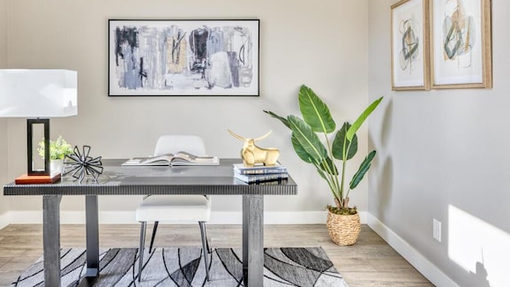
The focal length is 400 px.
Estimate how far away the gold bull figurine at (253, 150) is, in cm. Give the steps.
Endpoints: (228, 129), (276, 163)
Real size ≈ 29.5 cm
Size in the image = √((276 − 228)² + (163 − 129)²) = 59 px
Depth = focal length × real size / size in the image = 400 × 29.5 / 59 = 200.0 cm
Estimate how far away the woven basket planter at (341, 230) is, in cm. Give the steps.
Endpoints: (326, 226), (361, 226)
Real size ≈ 26.7 cm
Size in the image = 361 − 326 = 35 px
Depth = focal length × real size / size in the image = 400 × 26.7 / 35 = 305.1 cm
